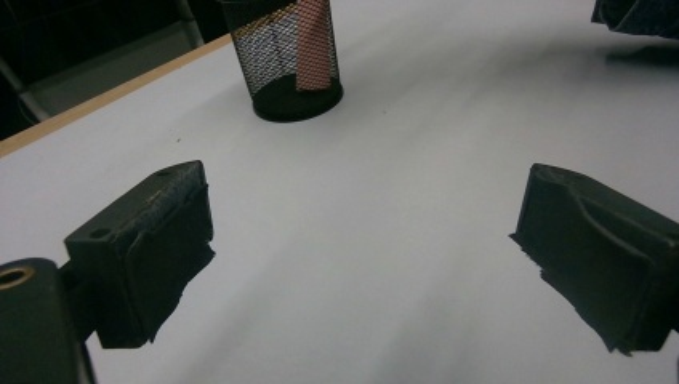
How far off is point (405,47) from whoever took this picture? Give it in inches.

approx. 14.9 inches

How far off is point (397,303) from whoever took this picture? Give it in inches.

approx. 6.1 inches

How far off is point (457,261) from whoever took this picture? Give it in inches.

approx. 6.6 inches

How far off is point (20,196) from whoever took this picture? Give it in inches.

approx. 10.3 inches

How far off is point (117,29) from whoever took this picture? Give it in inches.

approx. 60.4 inches

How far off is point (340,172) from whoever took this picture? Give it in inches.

approx. 9.1 inches

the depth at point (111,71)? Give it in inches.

approx. 60.0 inches

